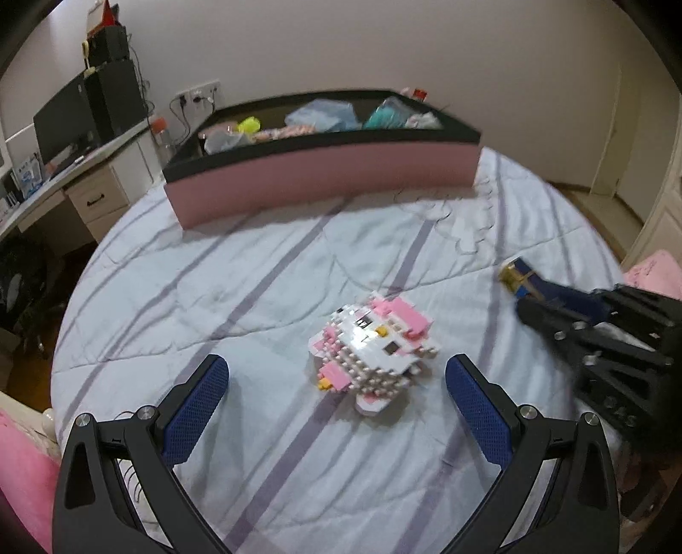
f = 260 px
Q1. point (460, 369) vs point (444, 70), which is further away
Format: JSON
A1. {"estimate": "point (444, 70)"}

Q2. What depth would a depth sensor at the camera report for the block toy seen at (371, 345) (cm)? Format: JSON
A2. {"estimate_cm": 10}

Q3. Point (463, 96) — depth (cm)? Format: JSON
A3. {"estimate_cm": 114}

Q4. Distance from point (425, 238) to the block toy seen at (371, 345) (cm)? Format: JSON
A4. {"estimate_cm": 11}

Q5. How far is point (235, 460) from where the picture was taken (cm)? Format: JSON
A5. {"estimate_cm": 9}

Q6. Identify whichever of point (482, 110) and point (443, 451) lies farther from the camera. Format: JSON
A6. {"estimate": "point (482, 110)"}

